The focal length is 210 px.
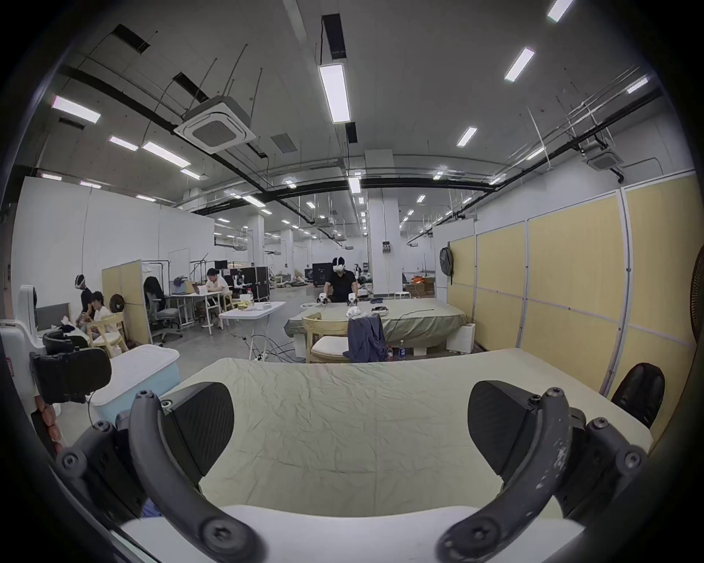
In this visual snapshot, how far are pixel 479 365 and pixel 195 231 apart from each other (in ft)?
23.892

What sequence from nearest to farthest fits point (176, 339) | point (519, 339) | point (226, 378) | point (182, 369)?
point (226, 378), point (519, 339), point (182, 369), point (176, 339)

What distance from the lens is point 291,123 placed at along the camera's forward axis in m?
4.619

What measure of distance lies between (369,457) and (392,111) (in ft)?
21.587

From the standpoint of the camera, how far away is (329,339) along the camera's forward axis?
1673mm

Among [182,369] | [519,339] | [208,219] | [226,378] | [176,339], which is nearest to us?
[226,378]

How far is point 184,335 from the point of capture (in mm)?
2967

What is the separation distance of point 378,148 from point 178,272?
7329mm

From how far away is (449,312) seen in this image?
2.200 m

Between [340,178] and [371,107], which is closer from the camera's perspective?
[371,107]

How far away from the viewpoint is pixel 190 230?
4.922 metres

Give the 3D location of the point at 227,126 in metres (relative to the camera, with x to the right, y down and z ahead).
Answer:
(-1.869, -2.339, 2.172)

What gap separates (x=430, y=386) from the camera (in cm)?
83.6

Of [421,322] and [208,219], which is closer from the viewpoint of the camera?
[421,322]

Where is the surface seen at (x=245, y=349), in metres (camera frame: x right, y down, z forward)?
(-1.505, 0.957, 2.602)

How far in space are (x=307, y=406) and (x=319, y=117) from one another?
632.3 centimetres

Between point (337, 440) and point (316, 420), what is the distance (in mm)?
132

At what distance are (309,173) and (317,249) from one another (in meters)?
3.304

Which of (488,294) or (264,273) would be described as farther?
(264,273)

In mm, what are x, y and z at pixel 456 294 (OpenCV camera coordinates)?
(1593, 182, 2918)

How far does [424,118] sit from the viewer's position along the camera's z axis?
4.559m

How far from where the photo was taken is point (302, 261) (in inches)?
354.92

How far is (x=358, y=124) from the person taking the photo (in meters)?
5.047
